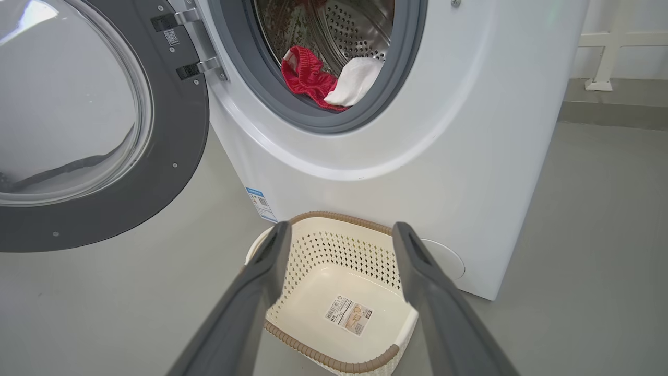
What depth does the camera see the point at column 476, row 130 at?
Around 0.261m.
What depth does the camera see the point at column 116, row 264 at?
Around 0.709m.
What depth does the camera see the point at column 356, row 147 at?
Around 0.392m.
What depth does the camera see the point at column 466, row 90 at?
Around 0.247m.
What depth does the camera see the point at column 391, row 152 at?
Around 0.356m.
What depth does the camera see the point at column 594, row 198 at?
Around 0.544m.
